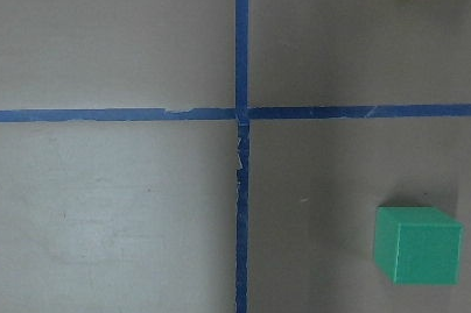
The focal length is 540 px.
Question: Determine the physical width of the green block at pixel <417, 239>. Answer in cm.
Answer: That'd be about 6.3 centimetres.

